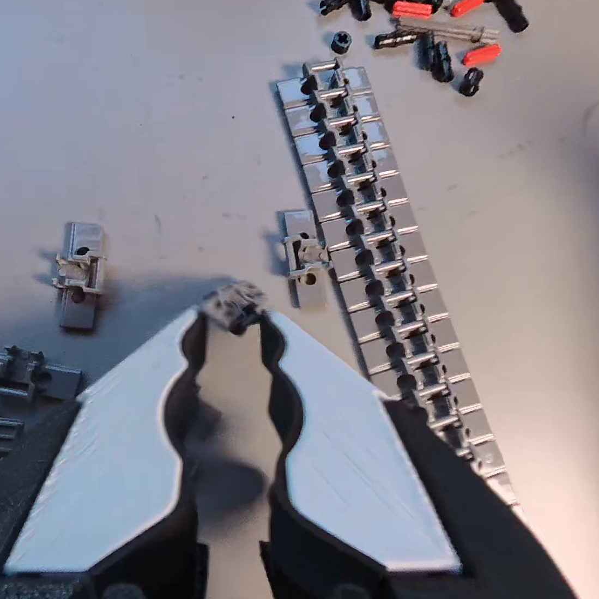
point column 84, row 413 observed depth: 8.3 cm.
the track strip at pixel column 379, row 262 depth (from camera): 17.3 cm.
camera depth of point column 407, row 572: 6.1 cm.
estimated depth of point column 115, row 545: 5.8 cm.
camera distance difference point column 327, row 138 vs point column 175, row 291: 2.7 cm.
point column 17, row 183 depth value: 15.3 cm.
